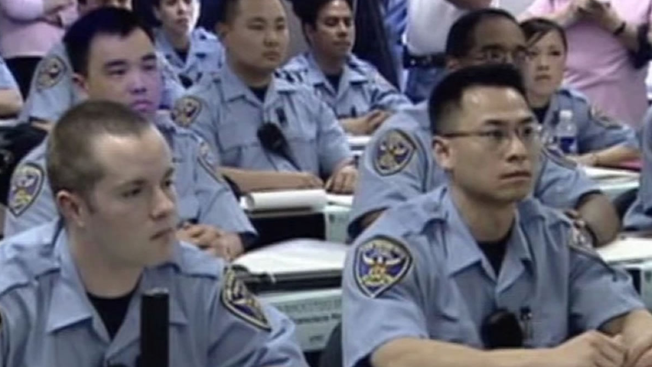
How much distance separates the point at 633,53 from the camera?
1128cm

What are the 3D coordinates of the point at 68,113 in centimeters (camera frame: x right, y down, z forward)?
(-43, -12, 499)

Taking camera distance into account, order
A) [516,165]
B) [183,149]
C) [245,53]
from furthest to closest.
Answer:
[245,53] → [183,149] → [516,165]

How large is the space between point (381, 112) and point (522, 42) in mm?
3819

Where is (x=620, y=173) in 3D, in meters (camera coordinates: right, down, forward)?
(0.92, -0.03, 9.31)

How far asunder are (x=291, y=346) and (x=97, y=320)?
429 millimetres

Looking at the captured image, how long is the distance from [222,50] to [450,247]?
648 cm

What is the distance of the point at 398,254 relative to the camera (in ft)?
17.4

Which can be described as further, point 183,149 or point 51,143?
point 183,149

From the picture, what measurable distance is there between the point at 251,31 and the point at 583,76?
81.6 inches

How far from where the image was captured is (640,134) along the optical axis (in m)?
8.95

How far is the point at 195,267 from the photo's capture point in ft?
16.2

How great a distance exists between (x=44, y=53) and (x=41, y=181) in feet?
15.4

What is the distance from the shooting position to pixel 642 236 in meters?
7.72

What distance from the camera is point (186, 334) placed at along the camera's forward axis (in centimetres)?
488

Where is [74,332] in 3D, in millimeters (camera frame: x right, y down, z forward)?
(-397, 235, 4696)

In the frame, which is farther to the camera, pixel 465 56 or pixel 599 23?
pixel 599 23

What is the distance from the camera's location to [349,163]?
948 centimetres

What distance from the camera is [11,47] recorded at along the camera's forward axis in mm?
11143

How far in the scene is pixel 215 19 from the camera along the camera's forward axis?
1273 centimetres

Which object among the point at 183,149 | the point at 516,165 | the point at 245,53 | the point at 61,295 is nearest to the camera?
the point at 61,295

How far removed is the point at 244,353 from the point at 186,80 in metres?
7.48

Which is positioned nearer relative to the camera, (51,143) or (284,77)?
(51,143)
